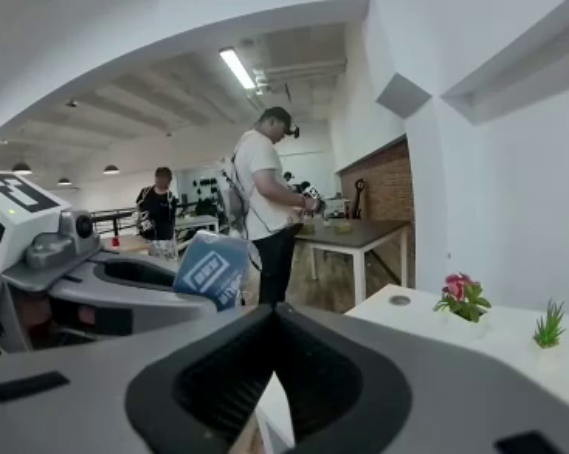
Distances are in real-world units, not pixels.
Q: For the log: distance between the spot at 396,151 and the spot at 402,264?
A: 3.4 ft
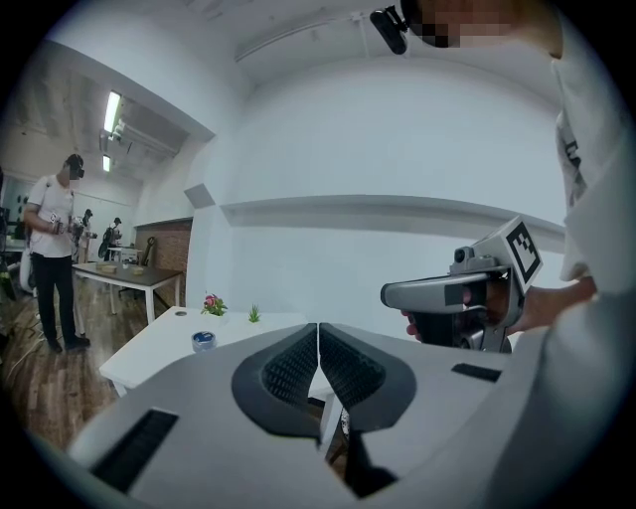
Q: For the log: distance between the spot at 312,268 and the spot at 246,244?
A: 2.0 ft
